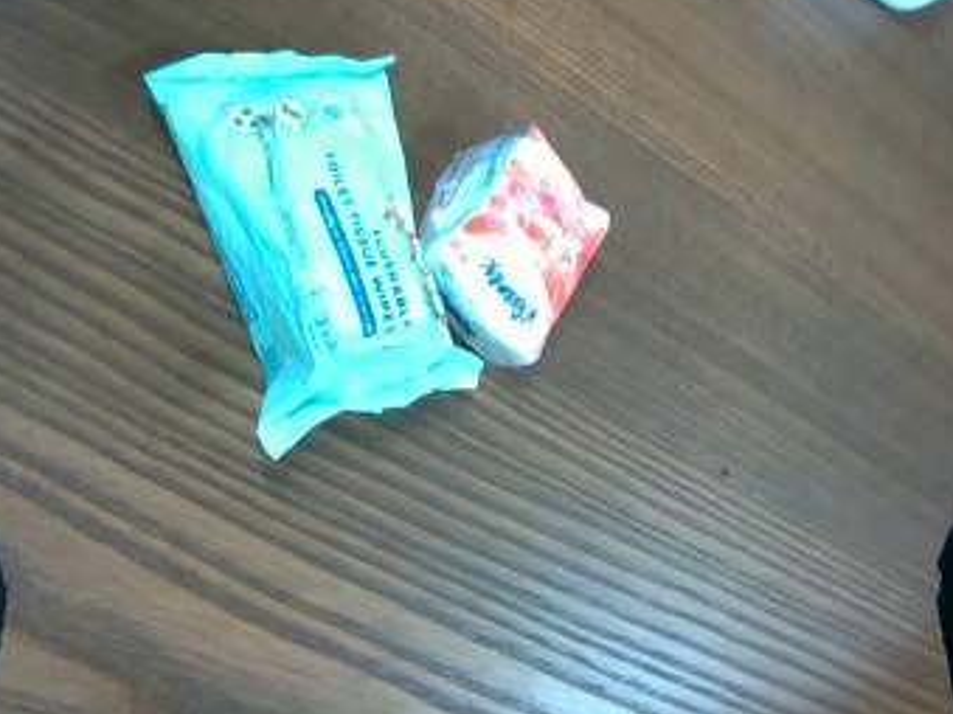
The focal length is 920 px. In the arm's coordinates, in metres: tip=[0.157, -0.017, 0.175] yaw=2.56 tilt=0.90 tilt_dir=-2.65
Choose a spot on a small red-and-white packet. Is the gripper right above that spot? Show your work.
Small red-and-white packet: at (513, 226)
Where the gripper would land: (109, 539)
Error right in the picture ≈ 0.114 m
Error up in the picture ≈ 0.104 m
Picture right, in the arm's axes = (cos(yaw), sin(yaw)) = (cos(2.56), sin(2.56)) = (-0.836, 0.549)
Picture up, in the arm's axes = (-sin(yaw), cos(yaw)) = (-0.549, -0.836)
Move = error right × picture right + error up × picture up = 0.114 × (-0.836, 0.549) + 0.104 × (-0.549, -0.836) = (-0.152, -0.024) m
New position = tip + move = (0.157, -0.017) + (-0.152, -0.024) = (0.005, -0.041) m
Distance to move = √((-0.152)² + (-0.024)²) = 0.154 m
Lined up (within 0.02 m)? 0.154 ≥ 0.02, so no
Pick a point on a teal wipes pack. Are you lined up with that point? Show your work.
Teal wipes pack: at (282, 116)
Where the gripper would land: (109, 539)
Error right in the picture ≈ 0.032 m
Error up in the picture ≈ 0.126 m
Picture right, in the arm's axes = (cos(yaw), sin(yaw)) = (cos(2.56), sin(2.56)) = (-0.836, 0.549)
Picture up, in the arm's axes = (-sin(yaw), cos(yaw)) = (-0.549, -0.836)
Move = error right × picture right + error up × picture up = 0.032 × (-0.836, 0.549) + 0.126 × (-0.549, -0.836) = (-0.096, -0.088) m
New position = tip + move = (0.157, -0.017) + (-0.096, -0.088) = (0.061, -0.105) m
Distance to move = √((-0.096)² + (-0.088)²) = 0.130 m
Lined up (within 0.02 m)? 0.130 ≥ 0.02, so no
